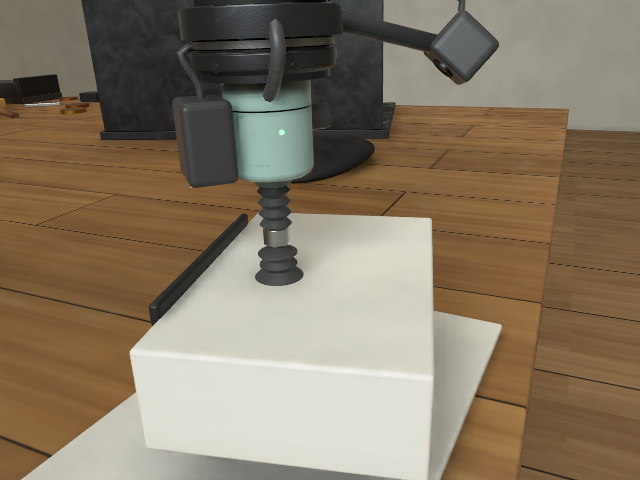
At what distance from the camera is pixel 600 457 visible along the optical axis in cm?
129.5

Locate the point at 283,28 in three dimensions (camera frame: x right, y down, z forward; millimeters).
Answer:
(-14, -80, 204)

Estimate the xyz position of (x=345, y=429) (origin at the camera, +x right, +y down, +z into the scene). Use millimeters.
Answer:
(10, 73, 209)

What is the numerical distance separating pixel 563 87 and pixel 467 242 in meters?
5.217

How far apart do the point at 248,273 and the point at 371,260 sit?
0.218ft

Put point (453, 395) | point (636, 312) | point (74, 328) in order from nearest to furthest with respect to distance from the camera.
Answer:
point (453, 395)
point (74, 328)
point (636, 312)

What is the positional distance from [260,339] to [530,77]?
556.9cm

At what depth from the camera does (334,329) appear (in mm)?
226

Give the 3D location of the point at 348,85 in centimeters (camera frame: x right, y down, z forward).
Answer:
(5.3, -28.9, 101.1)

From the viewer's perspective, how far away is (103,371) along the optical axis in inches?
13.73

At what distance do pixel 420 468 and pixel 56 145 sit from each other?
1.092m

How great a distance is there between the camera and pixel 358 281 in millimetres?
269

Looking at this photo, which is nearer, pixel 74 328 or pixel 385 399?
pixel 385 399

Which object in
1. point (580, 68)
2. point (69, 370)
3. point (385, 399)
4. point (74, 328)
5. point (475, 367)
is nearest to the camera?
point (385, 399)

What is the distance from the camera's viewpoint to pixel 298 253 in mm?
305

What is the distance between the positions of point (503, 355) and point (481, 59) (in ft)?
0.644

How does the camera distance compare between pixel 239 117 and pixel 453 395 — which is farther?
pixel 453 395

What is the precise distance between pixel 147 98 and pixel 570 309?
162.4cm

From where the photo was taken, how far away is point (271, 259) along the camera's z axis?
264 millimetres

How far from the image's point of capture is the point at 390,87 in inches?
225.88

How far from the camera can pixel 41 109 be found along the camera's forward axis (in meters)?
1.669

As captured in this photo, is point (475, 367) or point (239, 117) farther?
point (475, 367)

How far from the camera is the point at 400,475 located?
212 mm
